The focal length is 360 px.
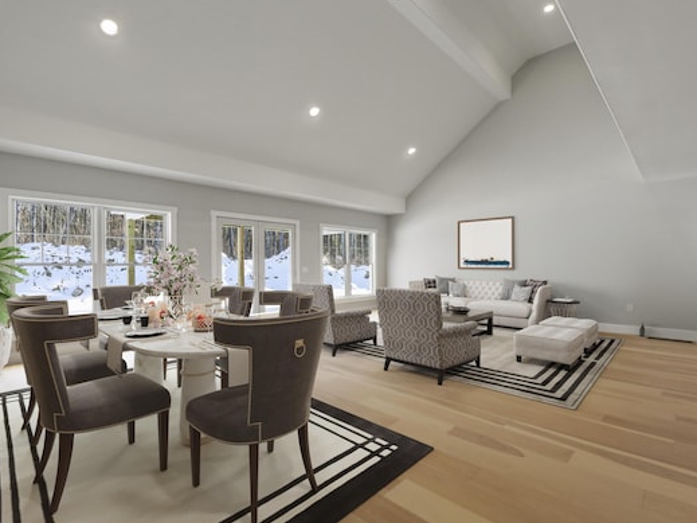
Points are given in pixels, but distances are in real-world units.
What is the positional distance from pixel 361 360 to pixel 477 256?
14.9 feet

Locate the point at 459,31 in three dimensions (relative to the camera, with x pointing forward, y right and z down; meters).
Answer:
(5.33, 1.59, -3.28)

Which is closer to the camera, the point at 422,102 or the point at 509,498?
the point at 509,498

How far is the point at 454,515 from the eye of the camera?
174cm

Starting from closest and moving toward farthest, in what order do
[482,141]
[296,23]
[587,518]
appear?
[587,518] → [296,23] → [482,141]

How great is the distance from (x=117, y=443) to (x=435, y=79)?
6421mm

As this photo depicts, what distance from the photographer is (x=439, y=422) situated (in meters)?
2.74

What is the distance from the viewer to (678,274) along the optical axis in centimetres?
580

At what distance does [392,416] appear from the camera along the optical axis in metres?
2.85

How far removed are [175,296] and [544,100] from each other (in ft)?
24.4

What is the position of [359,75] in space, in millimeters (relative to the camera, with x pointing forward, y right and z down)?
(5395, 151, -2700)

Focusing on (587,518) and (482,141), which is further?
(482,141)

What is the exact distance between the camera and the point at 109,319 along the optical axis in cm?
273

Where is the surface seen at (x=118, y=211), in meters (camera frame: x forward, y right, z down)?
(5.14, -3.28, -0.70)

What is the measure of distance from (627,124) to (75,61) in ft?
21.7

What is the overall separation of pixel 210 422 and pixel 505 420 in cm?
219

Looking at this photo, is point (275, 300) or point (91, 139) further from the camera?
point (91, 139)

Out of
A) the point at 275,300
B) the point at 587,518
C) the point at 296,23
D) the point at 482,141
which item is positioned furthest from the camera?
the point at 482,141

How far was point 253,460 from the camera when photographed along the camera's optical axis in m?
1.65

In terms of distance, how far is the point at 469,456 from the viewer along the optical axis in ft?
7.42

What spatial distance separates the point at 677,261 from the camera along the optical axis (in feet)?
19.1

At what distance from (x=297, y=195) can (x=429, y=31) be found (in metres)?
3.32

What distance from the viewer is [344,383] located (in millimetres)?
3593
